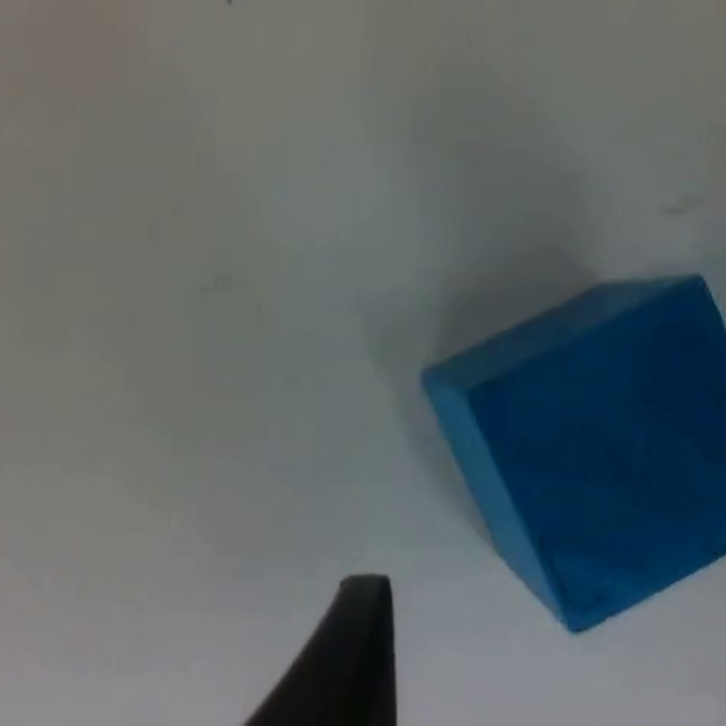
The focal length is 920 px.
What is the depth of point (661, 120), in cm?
22.1
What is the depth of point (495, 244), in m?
0.214
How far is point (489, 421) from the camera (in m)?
0.165
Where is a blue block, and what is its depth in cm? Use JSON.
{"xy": [613, 445], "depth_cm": 16.7}
